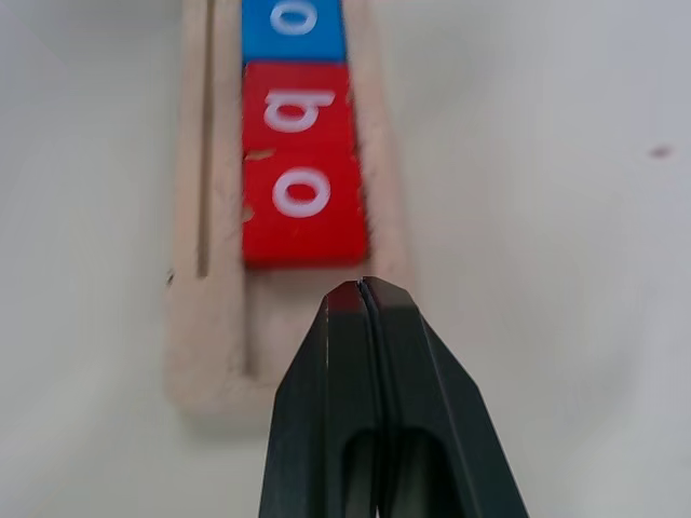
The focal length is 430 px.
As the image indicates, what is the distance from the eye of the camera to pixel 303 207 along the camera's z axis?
4.17 inches

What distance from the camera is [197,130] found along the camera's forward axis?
0.115 m

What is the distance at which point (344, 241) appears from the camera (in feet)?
0.341

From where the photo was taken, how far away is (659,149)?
0.450 ft

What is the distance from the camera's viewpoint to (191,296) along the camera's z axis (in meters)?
0.099

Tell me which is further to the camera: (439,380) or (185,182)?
(185,182)

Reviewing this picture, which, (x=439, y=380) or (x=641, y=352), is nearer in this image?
(x=439, y=380)

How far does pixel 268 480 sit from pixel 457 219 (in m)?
0.087

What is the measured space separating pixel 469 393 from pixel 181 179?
86mm

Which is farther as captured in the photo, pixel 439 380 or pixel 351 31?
pixel 351 31

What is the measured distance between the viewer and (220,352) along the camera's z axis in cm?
9.6

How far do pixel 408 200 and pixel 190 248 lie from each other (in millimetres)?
61

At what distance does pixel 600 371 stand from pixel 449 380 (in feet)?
0.229

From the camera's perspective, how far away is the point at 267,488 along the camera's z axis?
0.056m

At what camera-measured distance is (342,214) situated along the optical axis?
10.6 centimetres

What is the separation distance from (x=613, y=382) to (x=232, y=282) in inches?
3.96

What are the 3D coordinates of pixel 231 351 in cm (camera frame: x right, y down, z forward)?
(-2.4, 2.1, 9.6)

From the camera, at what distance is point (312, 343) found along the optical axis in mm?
70

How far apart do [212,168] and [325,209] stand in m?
0.032

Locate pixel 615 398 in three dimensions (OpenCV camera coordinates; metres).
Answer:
(0.071, 0.036, 0.108)

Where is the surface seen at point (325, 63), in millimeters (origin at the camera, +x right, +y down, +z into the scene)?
(-4, -57, 123)
